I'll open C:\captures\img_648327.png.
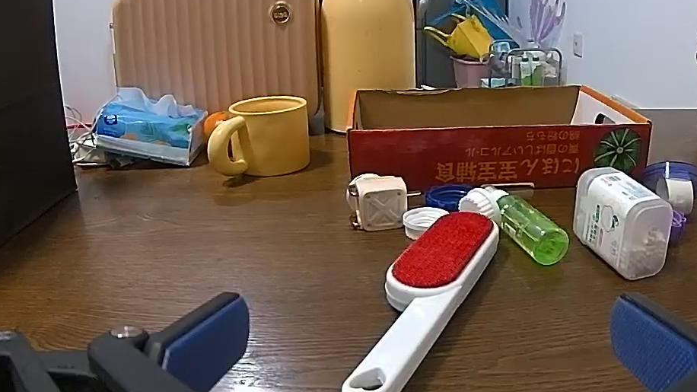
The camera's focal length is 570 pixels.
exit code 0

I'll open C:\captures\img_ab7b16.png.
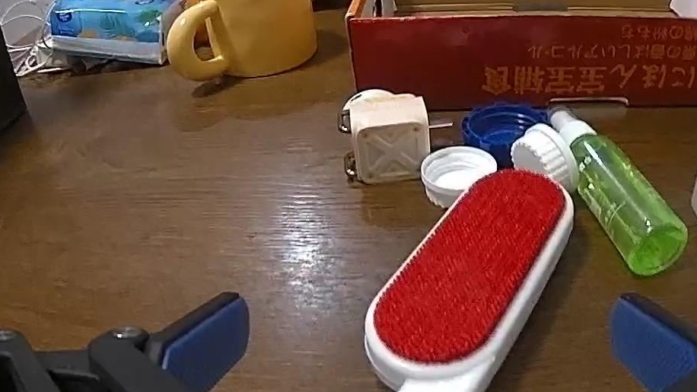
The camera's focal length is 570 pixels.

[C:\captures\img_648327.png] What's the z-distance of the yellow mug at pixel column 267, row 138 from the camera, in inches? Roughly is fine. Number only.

25

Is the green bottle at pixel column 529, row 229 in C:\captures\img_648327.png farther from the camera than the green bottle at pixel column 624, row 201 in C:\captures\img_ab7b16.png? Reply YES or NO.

YES

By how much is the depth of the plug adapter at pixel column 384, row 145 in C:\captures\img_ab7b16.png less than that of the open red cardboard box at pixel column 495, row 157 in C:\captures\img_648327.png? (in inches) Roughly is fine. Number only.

11

